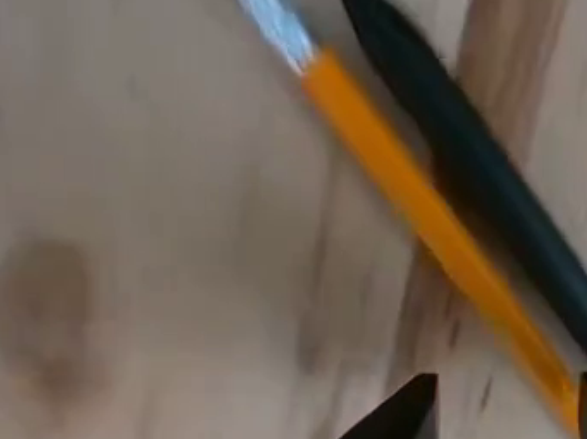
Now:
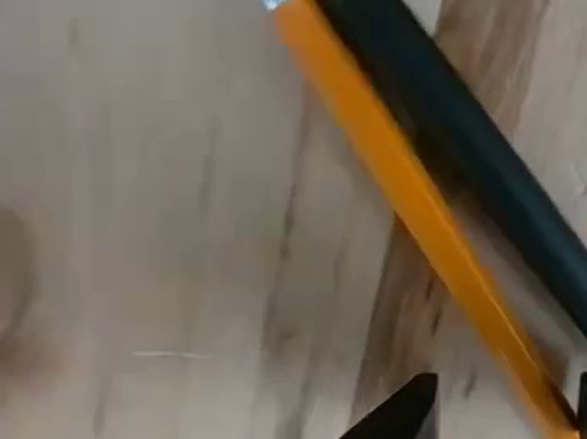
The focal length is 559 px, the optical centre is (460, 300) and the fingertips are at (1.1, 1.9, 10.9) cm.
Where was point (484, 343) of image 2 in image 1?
[500, 356]
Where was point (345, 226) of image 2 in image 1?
[371, 253]
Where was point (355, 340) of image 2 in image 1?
[381, 352]
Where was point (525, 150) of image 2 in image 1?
[538, 179]
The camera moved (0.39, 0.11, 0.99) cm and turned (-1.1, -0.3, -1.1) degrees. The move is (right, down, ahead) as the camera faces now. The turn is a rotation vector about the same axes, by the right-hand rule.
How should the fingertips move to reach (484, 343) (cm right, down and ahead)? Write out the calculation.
Match in image 1: (500, 356)
Lens distortion: small
Without the rotation = (500, 356) rotated by (1.1, 0.3, 1.1) degrees = (502, 346)
Parallax in x = 502 − 484 = 18 px
Pixels from centre = 502 − 460 = 42 px
Depth = (focal length × move right − pixels from centre × move ahead) / parallax = (559 × 0.39 − 42 × 0.99) / 18 = (218.01 − 41.58) / 18 = 176.43 / 18 = 9.8 cm
Right of the camera = (x − centre x) × depth / focal length = (484 − 460) × 9.8 / 559 = 0.4 cm
Down from the camera = (y − centre y) × depth / focal length = (343 − 300) × 9.8 / 559 = 0.8 cm
From the fingertips = (right, down, depth) − fingertips = (0.4, 0.8, 9.8) − (1.1, 1.9, 10.9) = (-0.7, -1.1, -1.1) cm
Would the fingertips close on that exact spot? maybe
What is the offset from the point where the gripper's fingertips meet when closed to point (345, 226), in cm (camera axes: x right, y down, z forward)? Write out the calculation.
Match in image 1: (371, 253)
Lens distortion: small
Without the rotation = (371, 253) rotated by (1.1, 0.3, 1.1) degrees = (375, 241)
Parallax in x = 375 − 345 = 30 px
Pixels from centre = 375 − 460 = -85 px
Depth = (focal length × move right − pixels from centre × move ahead) / parallax = (559 × 0.39 − (-85) × 0.99) / 30 = (218.01 − (-84.15)) / 30 = 302.16 / 30 = 10.1 cm
Right of the camera = (x − centre x) × depth / focal length = (345 − 460) × 10.1 / 559 = -2.1 cm
Down from the camera = (y − centre y) × depth / focal length = (226 − 300) × 10.1 / 559 = -1.3 cm
From the fingertips = (right, down, depth) − fingertips = (-2.1, -1.3, 10.1) − (1.1, 1.9, 10.9) = (-3.2, -3.2, -0.8) cm
Would the fingertips close on that exact spot? no
